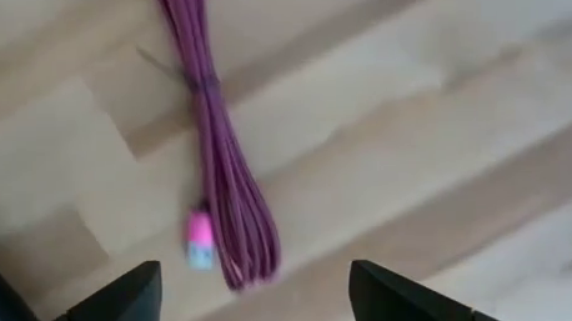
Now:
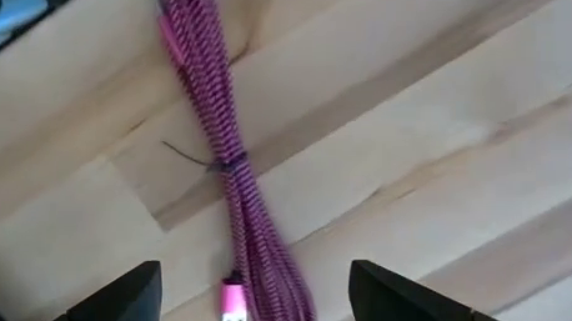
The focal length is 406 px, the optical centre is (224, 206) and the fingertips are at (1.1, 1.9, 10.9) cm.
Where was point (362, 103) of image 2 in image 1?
[328, 40]
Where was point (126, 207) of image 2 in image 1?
[99, 132]
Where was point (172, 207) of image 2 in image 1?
[144, 130]
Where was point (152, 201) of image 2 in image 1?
[125, 124]
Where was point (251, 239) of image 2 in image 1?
[220, 169]
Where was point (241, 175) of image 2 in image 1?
[212, 99]
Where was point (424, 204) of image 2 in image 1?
[383, 145]
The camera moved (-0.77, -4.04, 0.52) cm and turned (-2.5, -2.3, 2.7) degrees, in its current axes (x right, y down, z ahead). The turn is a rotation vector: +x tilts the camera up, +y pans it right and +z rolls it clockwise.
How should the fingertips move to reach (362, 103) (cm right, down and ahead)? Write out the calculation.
Match in image 1: (328, 40)
Lens distortion: small
Corrected for the turn = (328, 40) rotated by (2.5, 2.3, -2.7) degrees = (339, 12)
Shift in y = 12 − 103 = -91 px
Pixels from centre = 12 − 206 = -194 px
Depth = (focal length × move down − pixels from centre × move ahead) ÷ shift = (406 × (-4.04) − (-194) × 0.52) ÷ (-91) = (-1640.24 − (-100.88)) ÷ (-91) = -1539.36 ÷ (-91) = 16.9 cm
Right of the camera = (x − centre x) × depth ÷ focal length = (362 − 224) × 16.9 ÷ 406 = 5.7 cm
Down from the camera = (y − centre y) × depth ÷ focal length = (103 − 206) × 16.9 ÷ 406 = -4.3 cm
From the fingertips = (right, down, depth) − fingertips = (5.7, -4.3, 16.9) − (1.1, 1.9, 10.9) = (4.6, -6.2, 6.0) cm
Between the fingers? no
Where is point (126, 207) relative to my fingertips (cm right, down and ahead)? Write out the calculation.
Match in image 1: (99, 132)
Lens distortion: small
Corrected for the turn = (99, 132) rotated by (2.5, 2.3, -2.7) degrees = (112, 120)
Shift in y = 120 − 207 = -87 px
Pixels from centre = 120 − 206 = -86 px
Depth = (focal length × move down − pixels from centre × move ahead) ÷ shift = (406 × (-4.04) − (-86) × 0.52) ÷ (-87) = (-1640.24 − (-44.72)) ÷ (-87) = -1595.52 ÷ (-87) = 18.3 cm
Right of the camera = (x − centre x) × depth ÷ focal length = (126 − 224) × 18.3 ÷ 406 = -4.4 cm
Down from the camera = (y − centre y) × depth ÷ focal length = (207 − 206) × 18.3 ÷ 406 = 0.0 cm
From the fingertips = (right, down, depth) − fingertips = (-4.4, 0.0, 18.3) − (1.1, 1.9, 10.9) = (-5.5, -1.9, 7.4) cm
Between the fingers? no
